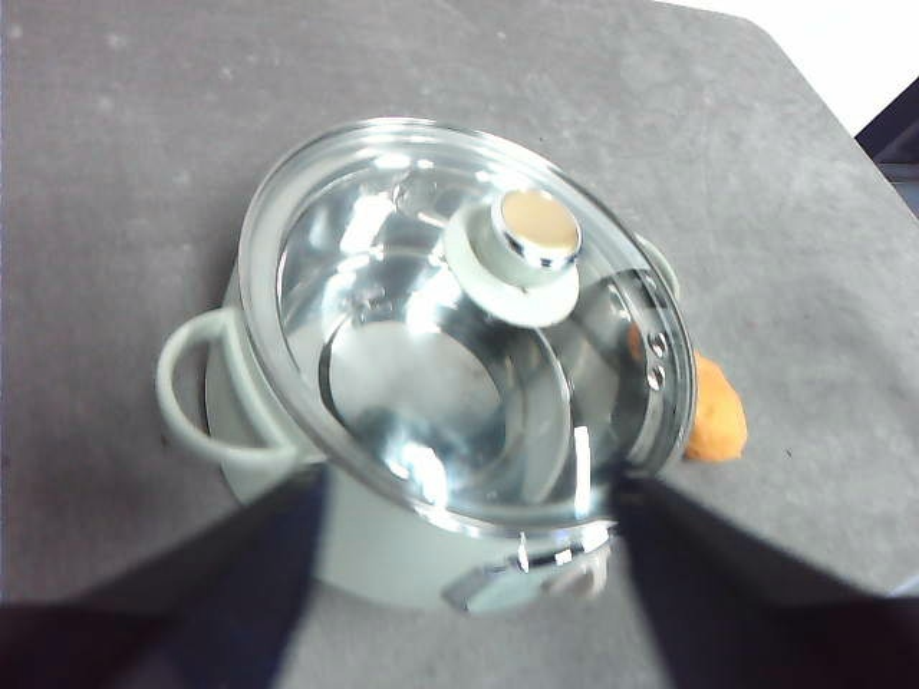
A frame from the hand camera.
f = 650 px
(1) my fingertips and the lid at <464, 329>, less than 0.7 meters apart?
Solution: yep
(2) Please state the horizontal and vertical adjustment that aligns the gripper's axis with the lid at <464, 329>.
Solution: 0.004 meters left, then 0.078 meters down
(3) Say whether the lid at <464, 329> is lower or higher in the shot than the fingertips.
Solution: higher
